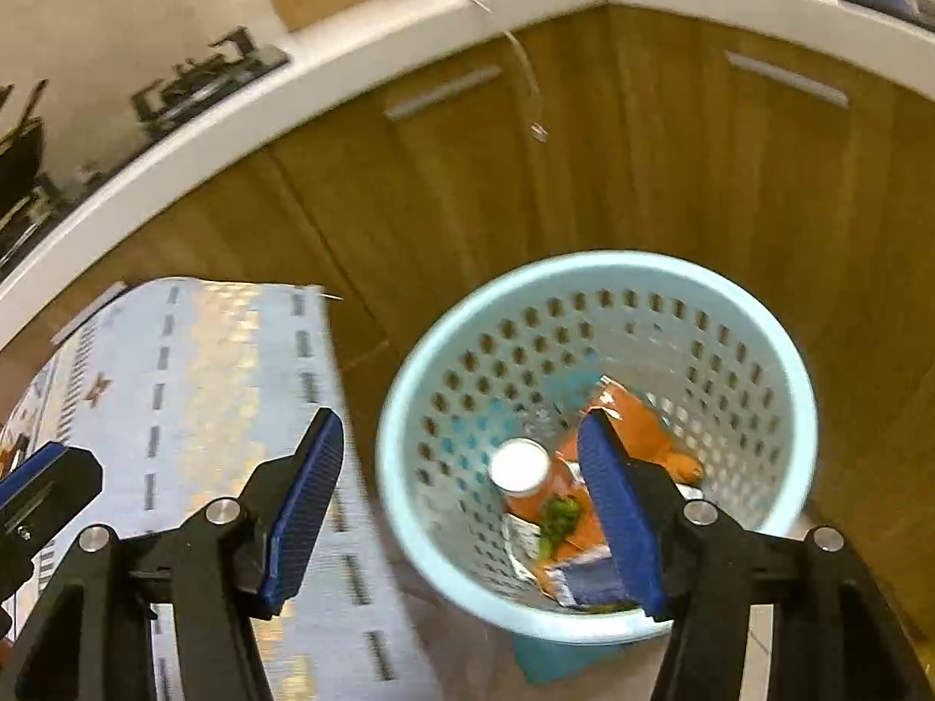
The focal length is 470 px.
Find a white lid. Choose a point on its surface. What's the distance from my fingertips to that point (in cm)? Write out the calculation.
Where the fingertips would meet: at (467, 436), depth ≈ 12.9 cm
White lid: at (518, 462), depth ≈ 39.3 cm
Forward = object depth − fingertip depth = 39.3 − 12.9 = 26.4 cm
Right of the fingertips ≈ 4.7 cm
Down from the fingertips ≈ 9.9 cm
Total distance = √(forward² + right² + down²) = √(26.4² + 4.7² + 9.9²) = 28.6 cm
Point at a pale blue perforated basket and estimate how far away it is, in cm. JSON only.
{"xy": [662, 324], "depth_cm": 34.9}
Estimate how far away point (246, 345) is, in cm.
29.6
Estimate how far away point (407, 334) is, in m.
0.676
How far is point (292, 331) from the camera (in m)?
0.303
